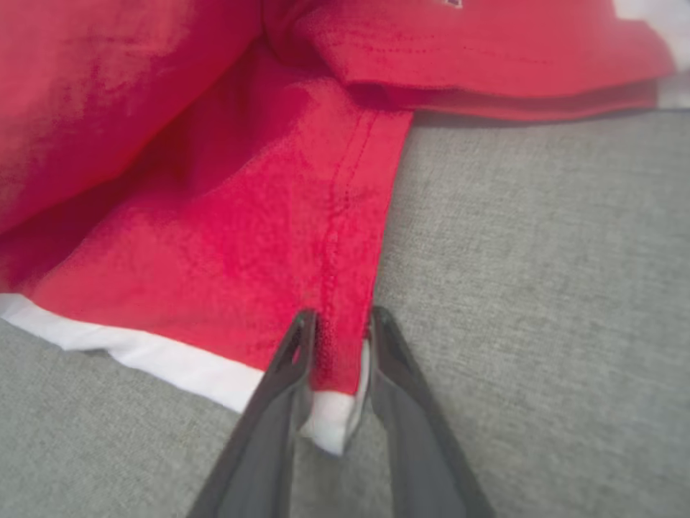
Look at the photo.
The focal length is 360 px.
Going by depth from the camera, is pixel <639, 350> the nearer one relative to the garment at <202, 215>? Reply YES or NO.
YES

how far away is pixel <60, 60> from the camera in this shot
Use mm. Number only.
88

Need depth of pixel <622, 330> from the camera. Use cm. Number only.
8

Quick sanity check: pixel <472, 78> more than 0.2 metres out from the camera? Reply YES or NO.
NO

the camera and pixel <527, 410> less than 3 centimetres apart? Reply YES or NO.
NO

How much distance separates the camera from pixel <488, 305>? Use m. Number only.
0.09

